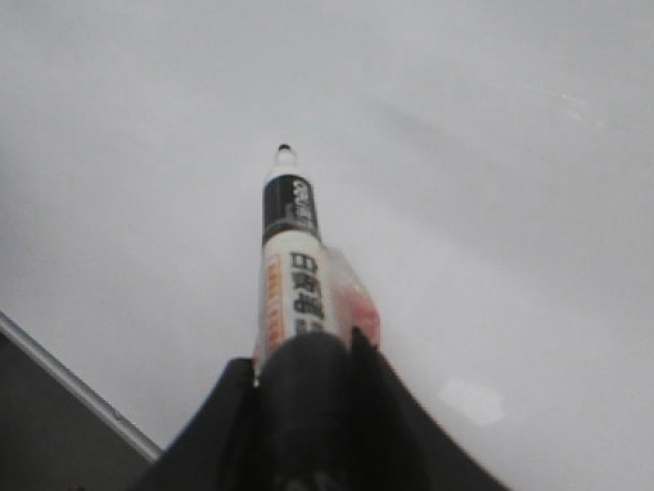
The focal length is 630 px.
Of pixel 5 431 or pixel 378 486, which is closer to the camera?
pixel 378 486

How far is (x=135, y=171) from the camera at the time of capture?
0.379 m

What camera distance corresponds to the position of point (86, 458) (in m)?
1.136

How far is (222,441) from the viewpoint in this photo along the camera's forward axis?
83 mm

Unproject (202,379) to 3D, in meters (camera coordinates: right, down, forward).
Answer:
(-0.080, 0.086, 0.405)

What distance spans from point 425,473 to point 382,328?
248mm

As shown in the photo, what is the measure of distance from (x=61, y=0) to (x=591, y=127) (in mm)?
300

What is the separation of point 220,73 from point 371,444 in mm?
272

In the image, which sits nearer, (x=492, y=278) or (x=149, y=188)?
(x=492, y=278)

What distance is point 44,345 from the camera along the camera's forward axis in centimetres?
48.8

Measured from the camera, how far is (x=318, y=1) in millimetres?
284

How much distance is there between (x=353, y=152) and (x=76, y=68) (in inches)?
7.58

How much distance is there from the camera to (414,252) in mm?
299

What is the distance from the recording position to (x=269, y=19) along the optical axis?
0.982 feet

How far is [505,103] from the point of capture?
0.258 meters

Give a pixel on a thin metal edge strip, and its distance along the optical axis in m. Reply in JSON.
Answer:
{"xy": [32, 354], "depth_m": 0.494}

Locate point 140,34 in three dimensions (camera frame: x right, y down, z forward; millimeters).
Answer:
(-102, -116, 342)

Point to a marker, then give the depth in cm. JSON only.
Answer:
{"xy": [294, 265], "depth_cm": 13.8}

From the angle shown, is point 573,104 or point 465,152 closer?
point 573,104
